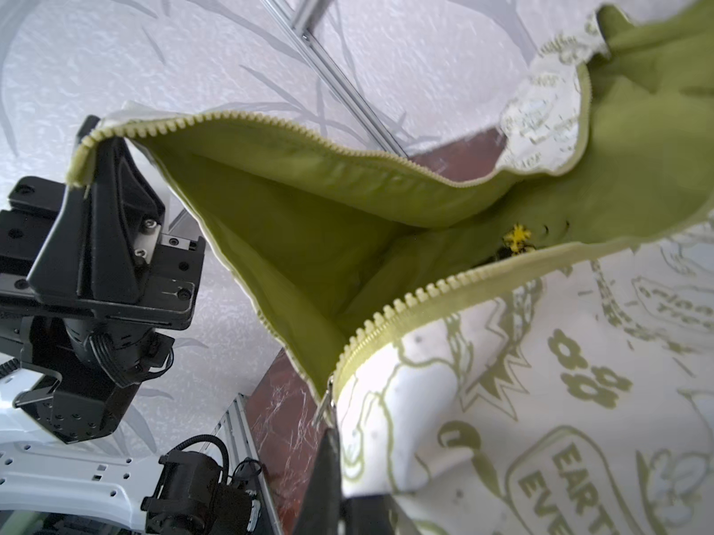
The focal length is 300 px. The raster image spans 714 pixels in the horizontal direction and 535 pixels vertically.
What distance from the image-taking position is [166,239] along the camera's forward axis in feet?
0.62

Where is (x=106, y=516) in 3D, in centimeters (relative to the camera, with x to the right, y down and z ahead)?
(-28.2, 26.2, 31.7)

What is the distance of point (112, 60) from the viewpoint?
21.74 inches

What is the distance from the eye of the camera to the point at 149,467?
0.36 meters

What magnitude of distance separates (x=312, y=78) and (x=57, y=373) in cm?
75.1

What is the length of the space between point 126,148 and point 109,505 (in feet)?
1.30

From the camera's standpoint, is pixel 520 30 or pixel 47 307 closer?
pixel 47 307

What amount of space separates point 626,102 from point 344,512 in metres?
0.47

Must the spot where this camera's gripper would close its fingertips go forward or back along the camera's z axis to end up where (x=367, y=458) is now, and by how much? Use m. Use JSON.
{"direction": "back", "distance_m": 0.024}

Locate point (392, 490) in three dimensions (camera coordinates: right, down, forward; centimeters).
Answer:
(0.7, 4.5, 6.6)

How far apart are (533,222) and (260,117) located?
1.074 ft

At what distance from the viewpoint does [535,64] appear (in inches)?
18.07

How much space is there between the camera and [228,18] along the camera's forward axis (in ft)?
2.11

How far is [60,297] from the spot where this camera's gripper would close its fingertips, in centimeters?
14.9

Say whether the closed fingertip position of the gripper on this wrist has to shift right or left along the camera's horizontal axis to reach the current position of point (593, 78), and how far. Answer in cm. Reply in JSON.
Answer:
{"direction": "right", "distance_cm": 31.3}

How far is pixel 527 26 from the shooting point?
47.6 centimetres

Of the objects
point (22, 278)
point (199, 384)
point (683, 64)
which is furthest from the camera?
point (199, 384)

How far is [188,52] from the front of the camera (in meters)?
0.61

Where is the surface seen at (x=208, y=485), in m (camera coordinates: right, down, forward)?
(-0.195, 0.266, 0.378)

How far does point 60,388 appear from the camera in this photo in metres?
0.21

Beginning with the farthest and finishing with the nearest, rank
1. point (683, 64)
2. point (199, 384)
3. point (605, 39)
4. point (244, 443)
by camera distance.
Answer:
point (199, 384), point (244, 443), point (605, 39), point (683, 64)

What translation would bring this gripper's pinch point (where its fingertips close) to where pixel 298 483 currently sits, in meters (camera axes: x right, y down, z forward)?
(-0.076, 0.231, 0.320)

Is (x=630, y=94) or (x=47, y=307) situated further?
(x=630, y=94)

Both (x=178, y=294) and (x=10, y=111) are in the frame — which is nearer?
(x=178, y=294)

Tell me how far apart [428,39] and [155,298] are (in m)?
0.63

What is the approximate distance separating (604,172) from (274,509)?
56.1 cm

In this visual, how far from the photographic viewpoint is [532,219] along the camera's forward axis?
35.7 cm
